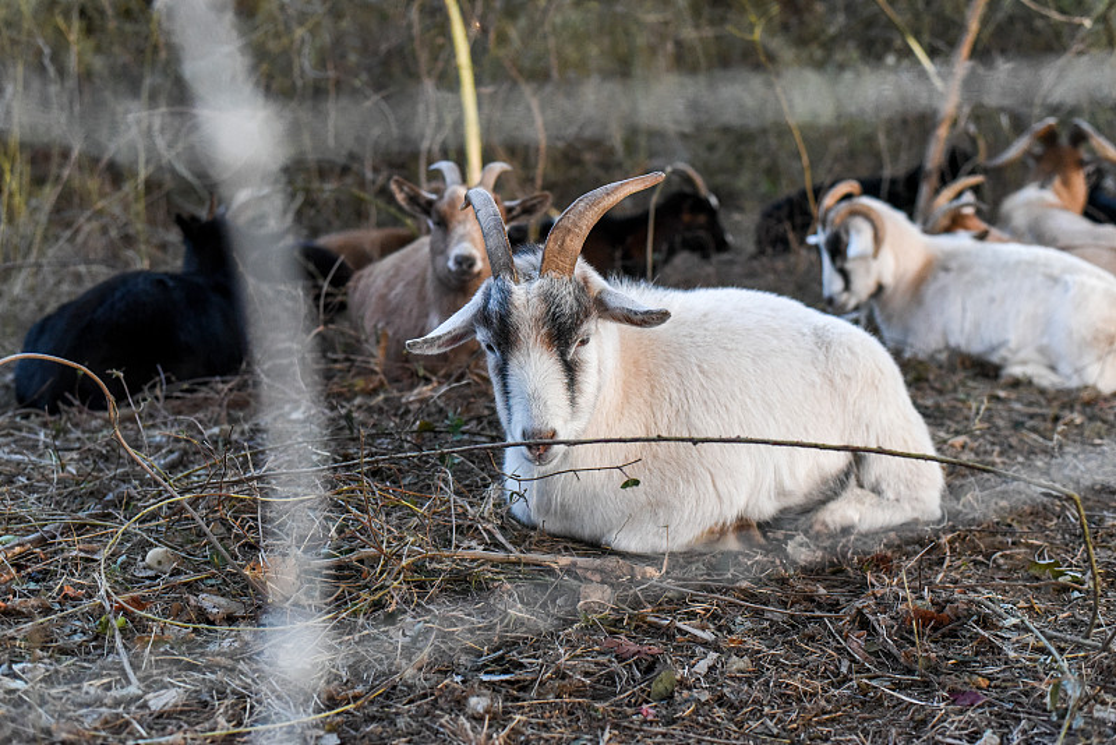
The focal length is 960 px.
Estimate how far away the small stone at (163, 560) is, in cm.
327.1
